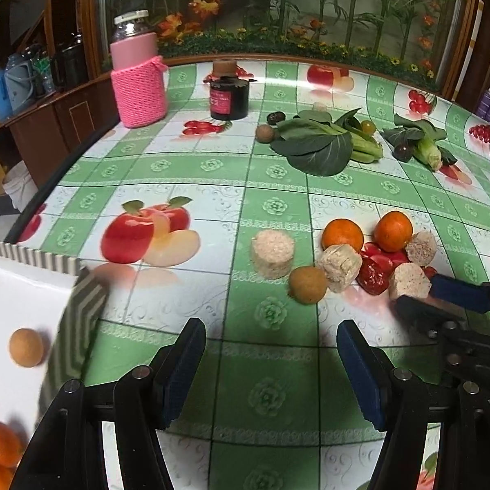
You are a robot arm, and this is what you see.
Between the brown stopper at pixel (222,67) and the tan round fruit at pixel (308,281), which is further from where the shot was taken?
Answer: I think the brown stopper.
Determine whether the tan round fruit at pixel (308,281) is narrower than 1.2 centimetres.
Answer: No.
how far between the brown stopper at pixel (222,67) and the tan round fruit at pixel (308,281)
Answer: They're about 302 millimetres apart.
